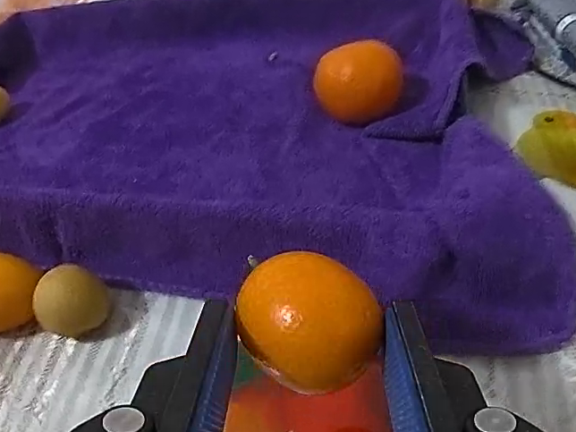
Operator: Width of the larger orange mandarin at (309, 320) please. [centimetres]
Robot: Best guess: 3.2 centimeters.
